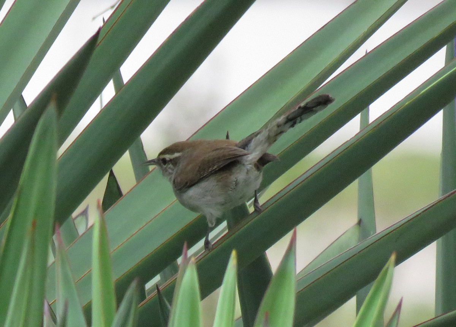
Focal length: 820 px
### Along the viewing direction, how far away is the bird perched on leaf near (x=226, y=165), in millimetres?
572 millimetres

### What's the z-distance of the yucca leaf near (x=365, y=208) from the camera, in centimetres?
49.7 centimetres

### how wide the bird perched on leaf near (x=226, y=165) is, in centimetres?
5.7 centimetres

